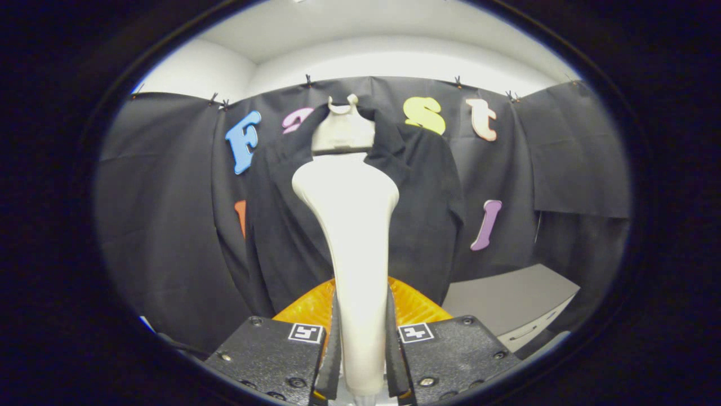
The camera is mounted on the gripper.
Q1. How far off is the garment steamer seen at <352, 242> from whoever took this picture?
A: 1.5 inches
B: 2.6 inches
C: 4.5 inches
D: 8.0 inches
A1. C

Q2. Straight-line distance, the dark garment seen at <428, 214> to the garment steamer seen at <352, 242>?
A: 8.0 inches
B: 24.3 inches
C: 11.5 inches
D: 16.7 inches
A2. A

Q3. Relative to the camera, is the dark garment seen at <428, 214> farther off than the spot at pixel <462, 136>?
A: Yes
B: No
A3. B

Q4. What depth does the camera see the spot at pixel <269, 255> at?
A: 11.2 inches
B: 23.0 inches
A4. A

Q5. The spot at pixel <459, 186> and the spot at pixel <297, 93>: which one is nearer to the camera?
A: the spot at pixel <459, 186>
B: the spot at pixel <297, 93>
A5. A

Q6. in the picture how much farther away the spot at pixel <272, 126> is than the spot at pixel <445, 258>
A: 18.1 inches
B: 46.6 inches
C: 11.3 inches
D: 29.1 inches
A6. A

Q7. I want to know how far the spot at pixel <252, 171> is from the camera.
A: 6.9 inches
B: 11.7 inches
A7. B

